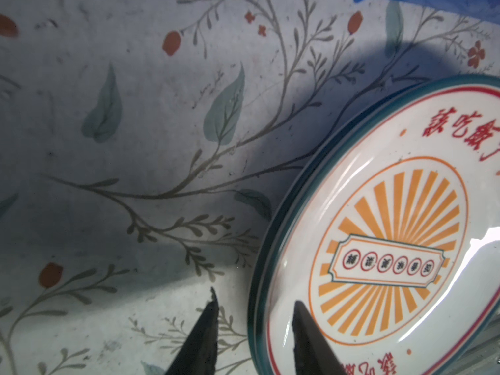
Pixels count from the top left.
The up/down offset of the lettered-rim plate near (493,86) from the tool axis, in the gripper's own frame, is 81 millimeters up.
The side-to-side move that centers the gripper on the lettered-rim plate near (493,86) is 110 millimeters right.
The sideways and vertical offset from the gripper's axis to the lettered plate near (399,237) is 91 millimeters right and 0 millimeters up.
